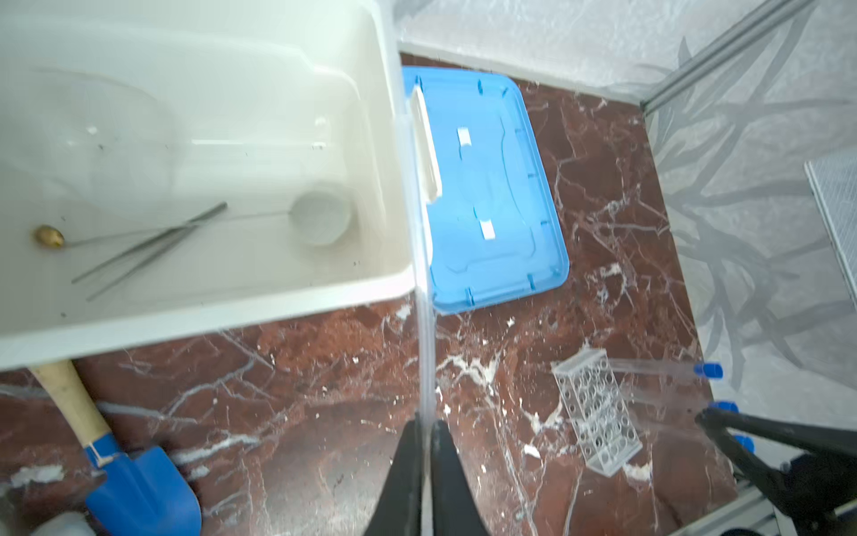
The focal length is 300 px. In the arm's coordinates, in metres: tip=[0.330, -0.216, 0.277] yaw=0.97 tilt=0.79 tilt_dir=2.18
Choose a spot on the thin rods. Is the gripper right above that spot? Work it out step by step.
Thin rods: pixel (147, 245)
Where the gripper would land: (342, 377)
Gap right in the picture ≈ -0.198 m
Gap up in the picture ≈ 0.123 m
Picture right, in the arm's axes = (cos(yaw), sin(yaw)) = (cos(0.97), sin(0.97)) = (0.565, 0.825)
Picture up, in the arm's axes = (-sin(yaw), cos(yaw)) = (-0.825, 0.565)
Move = gap right * picture right + gap up * picture up = -0.198 * (0.565, 0.825) + 0.123 * (-0.825, 0.565) = (-0.213, -0.094) m
Target = tip + move = (0.330, -0.216) + (-0.213, -0.094) = (0.117, -0.310) m
Distance to move = sqrt((-0.213)^2 + (-0.094)^2) = 0.233 m
Lined up (within 0.02 m)? 0.233 >= 0.02, so no
